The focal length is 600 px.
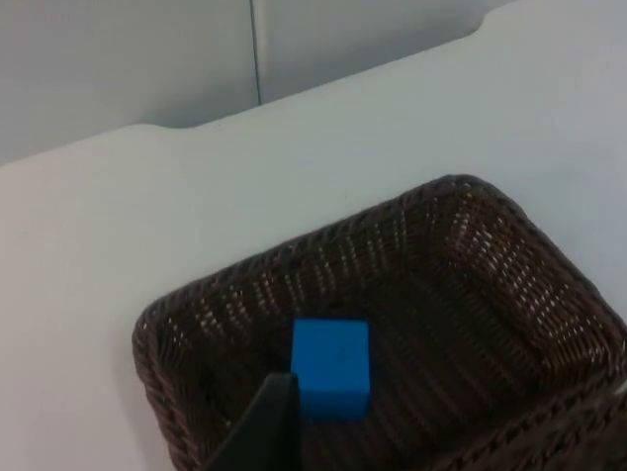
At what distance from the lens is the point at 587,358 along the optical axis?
0.41m

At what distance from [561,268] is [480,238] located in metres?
0.07

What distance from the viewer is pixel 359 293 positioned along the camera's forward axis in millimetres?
472

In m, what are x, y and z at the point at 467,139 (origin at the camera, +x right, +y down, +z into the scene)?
(0.149, -0.094, 0.592)

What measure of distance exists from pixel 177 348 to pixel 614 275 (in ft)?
1.16

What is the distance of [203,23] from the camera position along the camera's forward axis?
54.5 cm

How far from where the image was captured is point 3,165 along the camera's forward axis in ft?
1.83

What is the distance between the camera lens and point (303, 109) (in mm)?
612

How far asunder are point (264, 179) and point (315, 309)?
0.15 metres

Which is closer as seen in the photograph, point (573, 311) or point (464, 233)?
point (573, 311)

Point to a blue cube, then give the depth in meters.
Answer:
(332, 367), 0.376 meters

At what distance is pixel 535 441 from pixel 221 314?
0.710 ft

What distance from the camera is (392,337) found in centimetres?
44.7

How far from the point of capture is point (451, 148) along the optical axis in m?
0.58

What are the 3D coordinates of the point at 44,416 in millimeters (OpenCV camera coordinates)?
(-187, 125, 423)

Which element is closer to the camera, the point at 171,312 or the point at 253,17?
the point at 171,312

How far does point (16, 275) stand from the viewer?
1.609 feet
